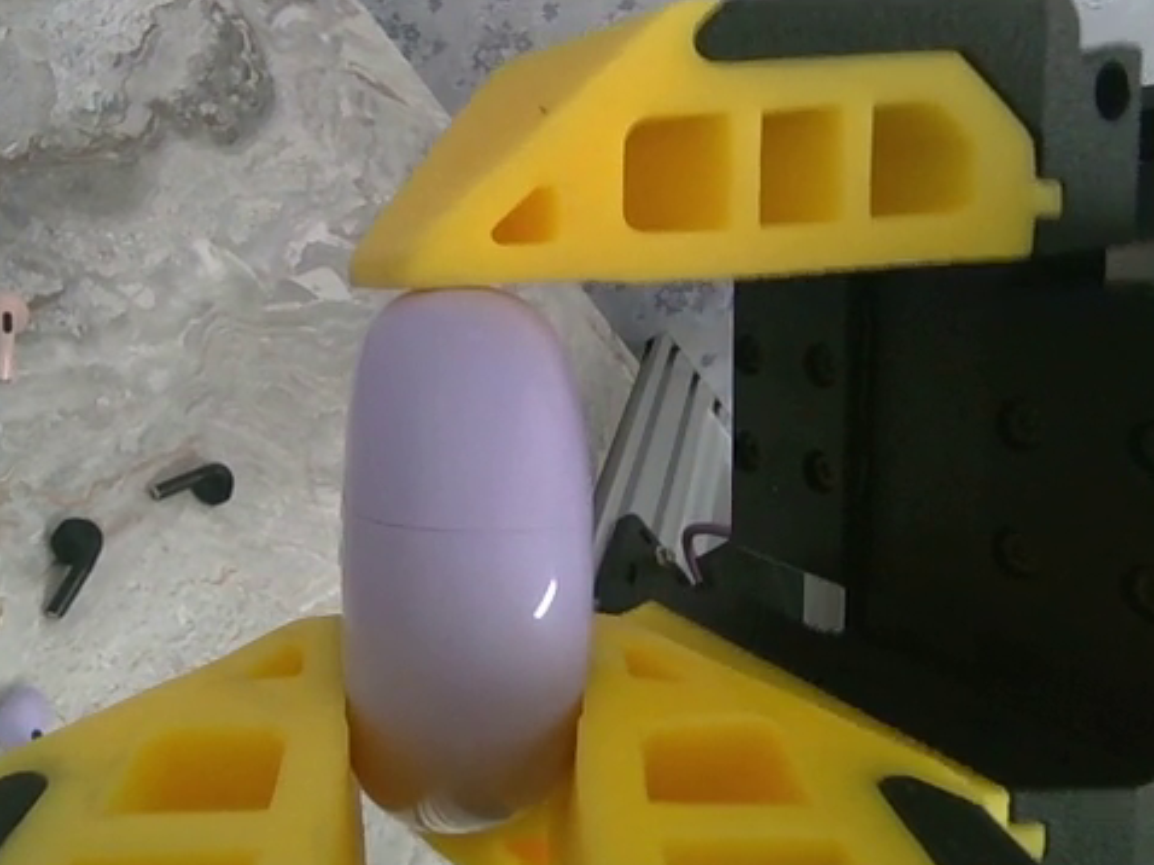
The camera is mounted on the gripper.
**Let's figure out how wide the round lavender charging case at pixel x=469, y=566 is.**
0.8 inches

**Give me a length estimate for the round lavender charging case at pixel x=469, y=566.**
1.6 inches

